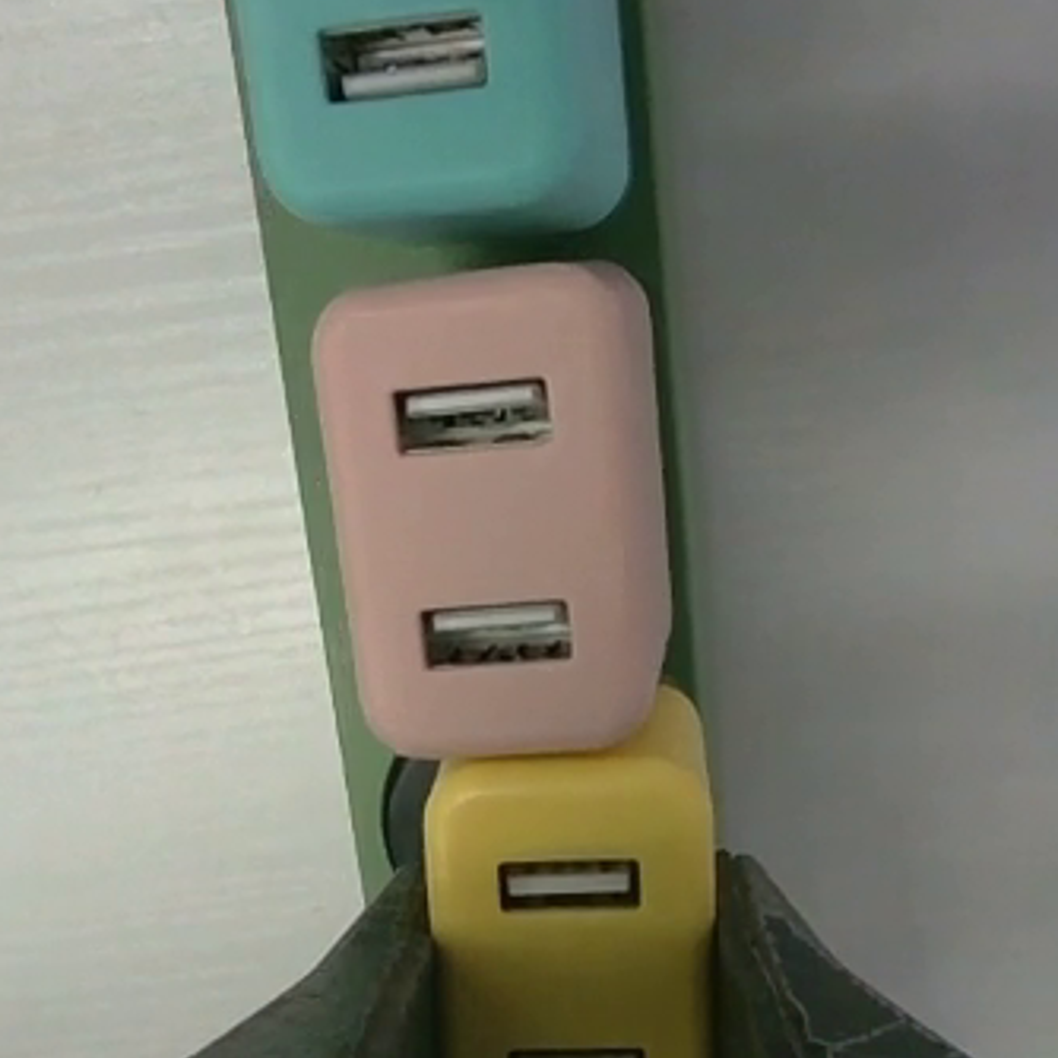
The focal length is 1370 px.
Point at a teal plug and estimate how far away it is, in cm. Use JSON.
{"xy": [435, 71], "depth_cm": 10.2}
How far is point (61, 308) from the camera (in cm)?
18.9
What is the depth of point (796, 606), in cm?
19.2
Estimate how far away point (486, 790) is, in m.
0.118
